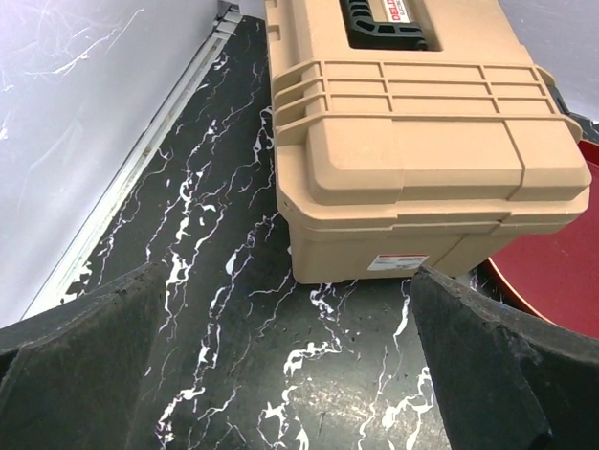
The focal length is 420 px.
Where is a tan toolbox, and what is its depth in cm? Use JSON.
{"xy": [412, 134], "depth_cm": 29.3}
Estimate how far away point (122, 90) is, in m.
0.483
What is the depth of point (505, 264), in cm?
49.2
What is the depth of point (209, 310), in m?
0.435
